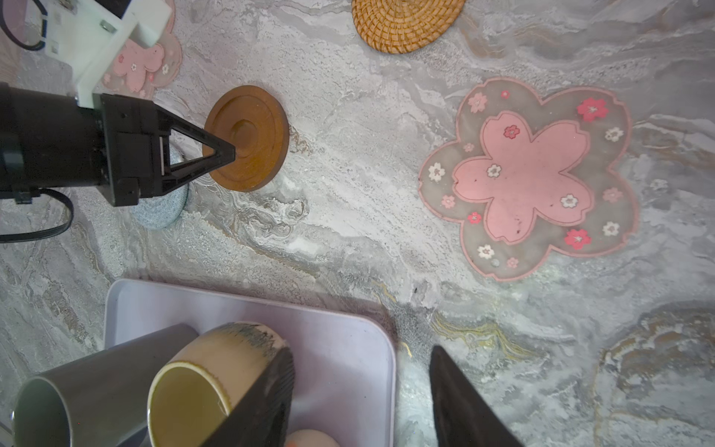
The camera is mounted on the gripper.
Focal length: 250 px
Approach-axis distance from fingertips to the pink flower coaster seen at [525, 180], please. Measure in m. Number only.
0.130
How far must I translate sideways so my jaws align with the rattan coaster seen at [398, 25]? Measure in m.
right by 0.040
Must the end effector translate rightward to align with the tray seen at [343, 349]? Answer yes or no.
No.
Give me the in-plane correction for aiming the gripper at the pink flower coaster seen at [525, 180]. Measure in m.
right by 0.136, up by 0.021
Side of the beige cup with respect to the end effector: left or right?
left
How much approach distance remains between the fingertips and the beige cup? Measure in m. Number only.
0.074
